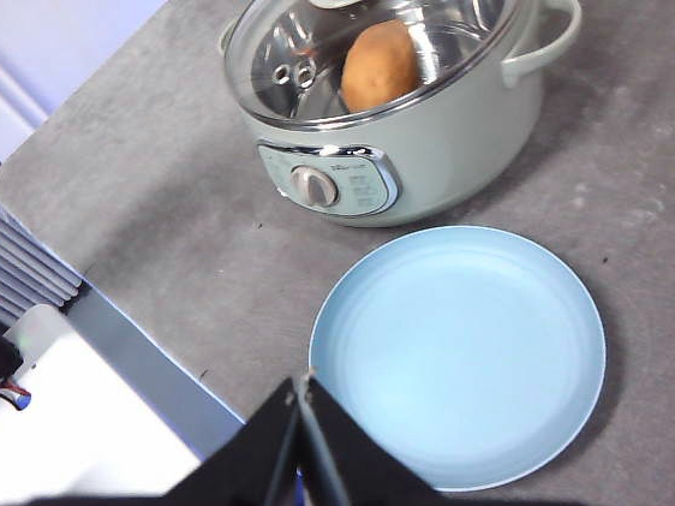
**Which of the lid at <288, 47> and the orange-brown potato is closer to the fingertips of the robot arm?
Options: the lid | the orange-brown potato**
the orange-brown potato

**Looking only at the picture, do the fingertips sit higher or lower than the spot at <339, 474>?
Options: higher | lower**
higher

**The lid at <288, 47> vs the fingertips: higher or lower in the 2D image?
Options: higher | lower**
higher

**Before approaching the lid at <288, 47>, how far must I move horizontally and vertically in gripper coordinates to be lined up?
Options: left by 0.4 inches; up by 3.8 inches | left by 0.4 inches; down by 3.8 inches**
left by 0.4 inches; up by 3.8 inches

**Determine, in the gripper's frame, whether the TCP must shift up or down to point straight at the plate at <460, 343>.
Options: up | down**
down

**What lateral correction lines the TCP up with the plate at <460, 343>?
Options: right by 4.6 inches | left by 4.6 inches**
right by 4.6 inches

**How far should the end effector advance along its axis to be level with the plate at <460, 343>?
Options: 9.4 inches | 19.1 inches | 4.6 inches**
9.4 inches

